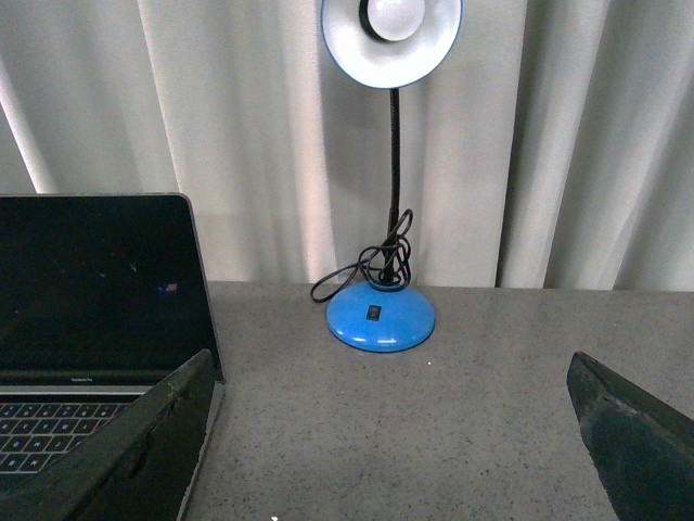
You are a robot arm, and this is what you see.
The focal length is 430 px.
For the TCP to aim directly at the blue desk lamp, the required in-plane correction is 1.0 inches right and 2.0 inches up.
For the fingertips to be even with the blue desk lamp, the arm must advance 13.9 inches.
